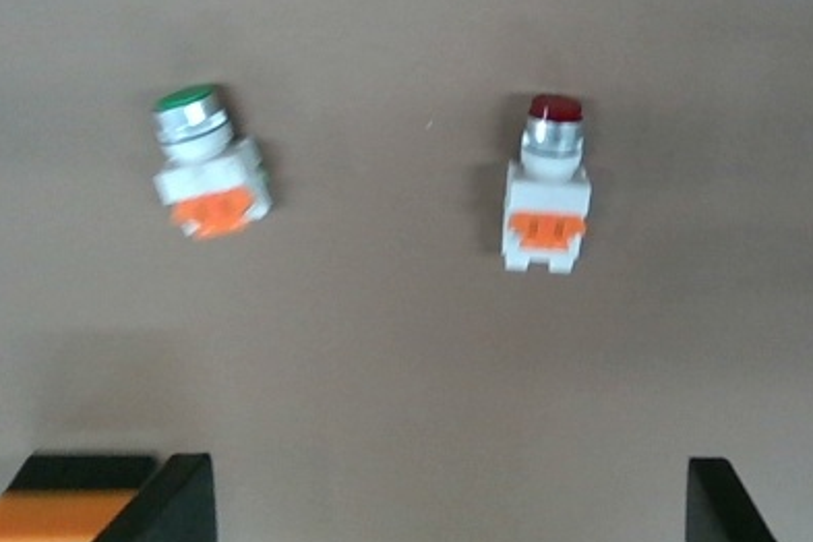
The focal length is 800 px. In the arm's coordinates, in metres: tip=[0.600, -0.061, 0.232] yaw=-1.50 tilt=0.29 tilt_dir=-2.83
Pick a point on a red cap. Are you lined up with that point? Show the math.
Red cap: pixel (557, 108)
Spot straight below the gripper: (441, 150)
Offset right in the image ~ 0.053 m
Offset up in the image ~ 0.023 m
Image right, in the arm's axes = (cos(yaw), sin(yaw)) = (cos(-1.50), sin(-1.50)) = (0.071, -0.997)
Image up, in the arm's axes = (-sin(yaw), cos(yaw)) = (0.997, 0.071)
Move = offset right * image right + offset up * image up = 0.053 * (0.071, -0.997) + 0.023 * (0.997, 0.071) = (0.027, -0.051) m
Target = tip + move = (0.600, -0.061) + (0.027, -0.051) = (0.627, -0.112) m
Distance to move = sqrt(0.027**2 + (-0.051)**2) = 0.058 m
Lined up (within 0.02 m)? 0.058 >= 0.02, so no
